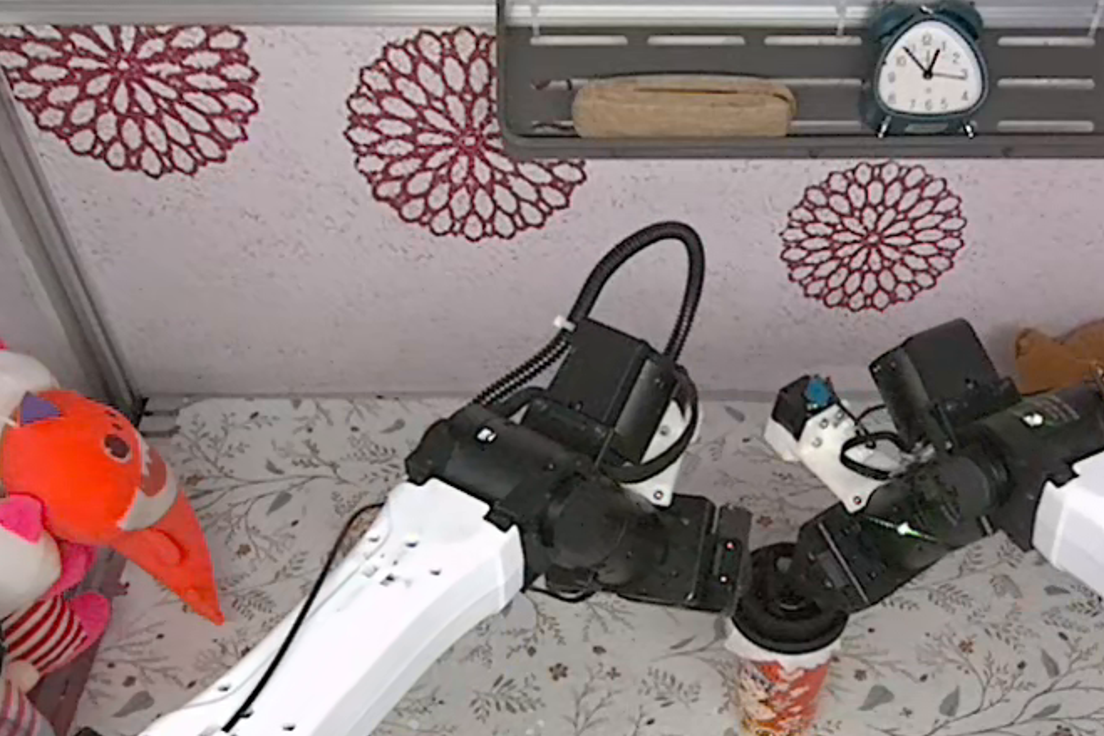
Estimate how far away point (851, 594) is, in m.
0.77
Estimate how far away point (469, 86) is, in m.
1.02
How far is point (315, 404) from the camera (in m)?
1.25
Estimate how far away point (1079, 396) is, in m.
0.65
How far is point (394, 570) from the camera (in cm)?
54.1
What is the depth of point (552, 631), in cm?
107.0
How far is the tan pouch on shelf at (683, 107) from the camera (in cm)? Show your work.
Endpoints: (568, 107), (798, 107)
Actual size ≈ 16.7 cm
Apparent size = 798 − 568 = 230 px
Focal length ≈ 1250 px
Depth = focal length × actual size / apparent size = 1250 × 16.7 / 230 = 90.8 cm
